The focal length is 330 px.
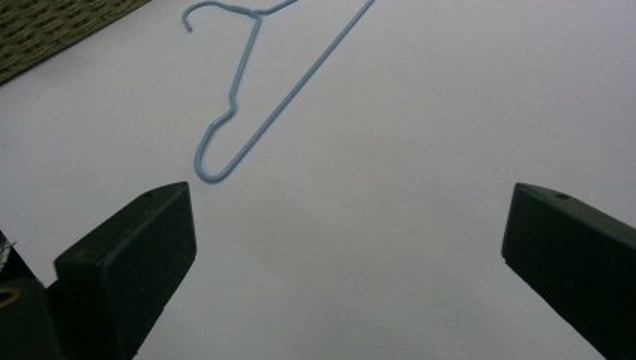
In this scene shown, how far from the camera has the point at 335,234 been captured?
0.668 ft

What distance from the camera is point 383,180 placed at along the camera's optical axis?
222 millimetres

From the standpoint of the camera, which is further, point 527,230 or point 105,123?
point 105,123

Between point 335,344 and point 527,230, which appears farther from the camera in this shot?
point 335,344

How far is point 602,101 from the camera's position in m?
0.238

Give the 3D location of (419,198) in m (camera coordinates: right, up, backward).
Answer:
(0.066, -0.012, -0.211)

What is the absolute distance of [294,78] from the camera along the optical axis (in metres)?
0.293

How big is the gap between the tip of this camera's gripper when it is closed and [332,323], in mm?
94

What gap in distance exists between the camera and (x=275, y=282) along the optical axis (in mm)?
191

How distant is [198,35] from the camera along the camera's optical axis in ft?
1.159

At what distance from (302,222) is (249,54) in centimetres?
19.6

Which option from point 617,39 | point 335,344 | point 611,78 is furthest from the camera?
point 617,39

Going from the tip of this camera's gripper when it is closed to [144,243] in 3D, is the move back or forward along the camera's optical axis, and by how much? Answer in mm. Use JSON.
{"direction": "back", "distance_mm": 44}

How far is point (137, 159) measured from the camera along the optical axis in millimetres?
259

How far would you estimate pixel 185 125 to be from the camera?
27.5 centimetres

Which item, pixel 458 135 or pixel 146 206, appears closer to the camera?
pixel 146 206

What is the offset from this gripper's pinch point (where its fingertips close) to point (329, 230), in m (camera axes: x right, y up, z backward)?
(-0.001, -0.025, -0.093)

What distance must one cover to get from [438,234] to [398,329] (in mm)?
60

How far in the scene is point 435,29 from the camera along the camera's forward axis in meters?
0.310

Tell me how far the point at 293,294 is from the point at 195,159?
0.130m

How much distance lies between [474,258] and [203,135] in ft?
0.708

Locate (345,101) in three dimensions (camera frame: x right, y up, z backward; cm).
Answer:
(2.3, 6.5, -26.9)

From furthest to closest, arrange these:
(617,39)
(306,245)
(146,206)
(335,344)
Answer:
1. (617,39)
2. (306,245)
3. (335,344)
4. (146,206)

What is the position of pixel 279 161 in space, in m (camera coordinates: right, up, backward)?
(-0.028, 0.014, -0.242)

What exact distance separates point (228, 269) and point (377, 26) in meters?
0.268

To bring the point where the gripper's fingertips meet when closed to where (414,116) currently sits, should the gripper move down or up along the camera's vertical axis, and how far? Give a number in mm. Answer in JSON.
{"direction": "up", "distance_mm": 55}

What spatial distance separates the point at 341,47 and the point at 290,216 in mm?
184
